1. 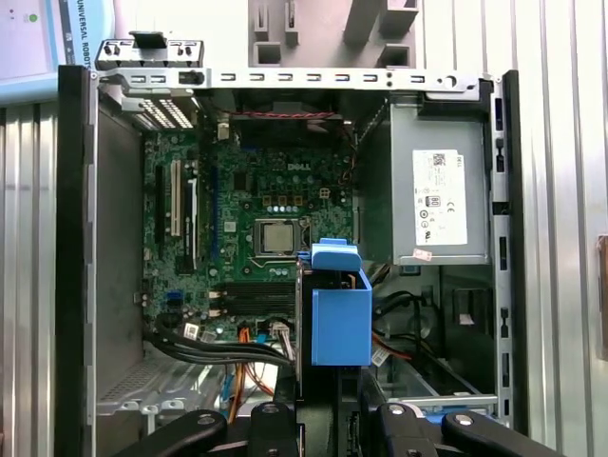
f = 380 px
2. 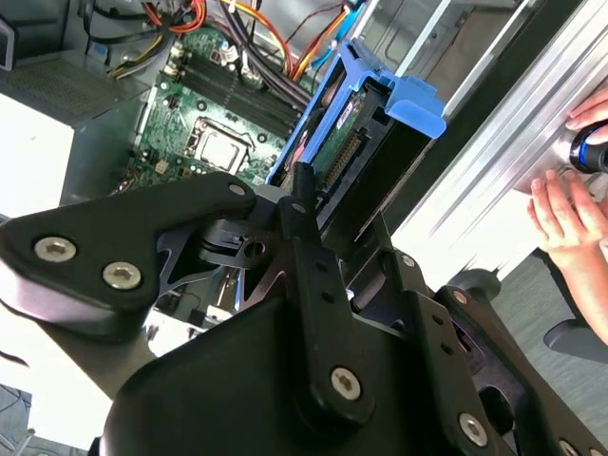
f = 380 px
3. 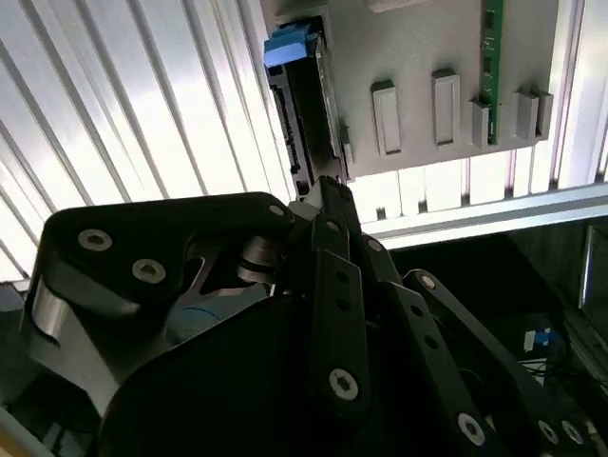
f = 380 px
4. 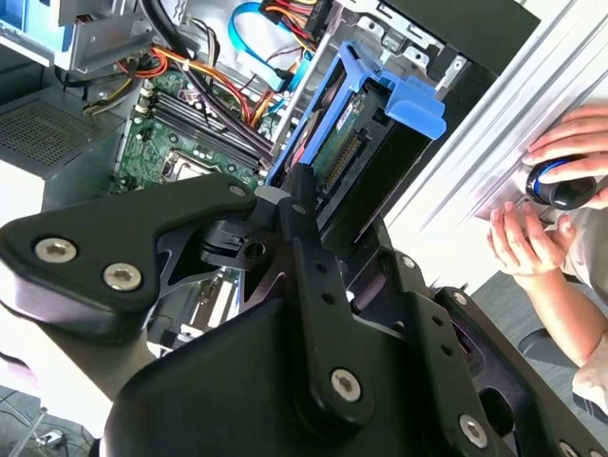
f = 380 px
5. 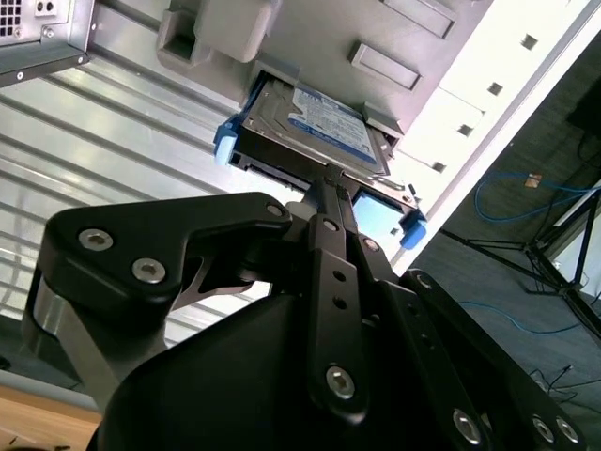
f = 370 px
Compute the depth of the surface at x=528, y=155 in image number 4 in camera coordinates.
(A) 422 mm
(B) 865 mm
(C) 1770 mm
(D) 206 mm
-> (A) 422 mm
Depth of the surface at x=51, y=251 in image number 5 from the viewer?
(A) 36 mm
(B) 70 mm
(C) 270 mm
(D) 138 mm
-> (B) 70 mm
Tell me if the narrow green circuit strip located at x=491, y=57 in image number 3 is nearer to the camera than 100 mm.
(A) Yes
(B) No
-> (B) No
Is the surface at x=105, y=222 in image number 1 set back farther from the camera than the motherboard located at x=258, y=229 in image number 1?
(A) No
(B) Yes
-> (A) No
